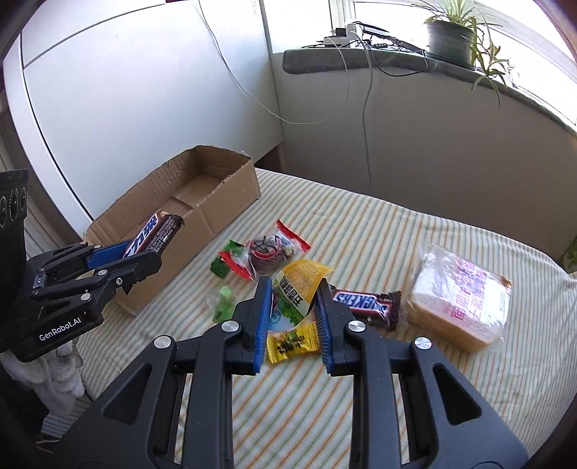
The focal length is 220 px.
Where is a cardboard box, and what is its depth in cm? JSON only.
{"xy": [207, 184], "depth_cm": 36.0}
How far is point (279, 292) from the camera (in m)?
0.109
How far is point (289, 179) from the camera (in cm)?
34.5
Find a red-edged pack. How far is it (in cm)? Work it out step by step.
Position in the image: (265, 254)
Opposite edges: (232, 270), (297, 234)
Size in pixels = √((297 - 232)² + (270 - 234)²) = 74 px
Real size ≈ 7.9 cm
Distance from the camera = focal length × real size / size in pixels = 220 × 7.9 / 74 = 23.5 cm
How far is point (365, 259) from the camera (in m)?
0.229
